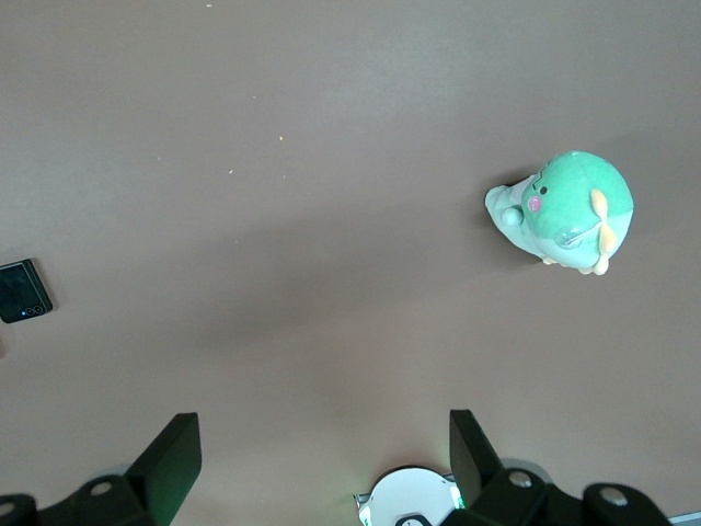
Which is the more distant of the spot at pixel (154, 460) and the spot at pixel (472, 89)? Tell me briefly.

That would be the spot at pixel (472, 89).

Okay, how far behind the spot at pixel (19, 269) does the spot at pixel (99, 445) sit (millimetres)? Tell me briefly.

About 104 mm.

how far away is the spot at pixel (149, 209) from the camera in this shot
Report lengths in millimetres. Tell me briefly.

593 mm.

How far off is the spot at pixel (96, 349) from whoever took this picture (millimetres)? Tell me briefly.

About 654 mm.

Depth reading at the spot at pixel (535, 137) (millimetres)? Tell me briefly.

It's 566 mm away.

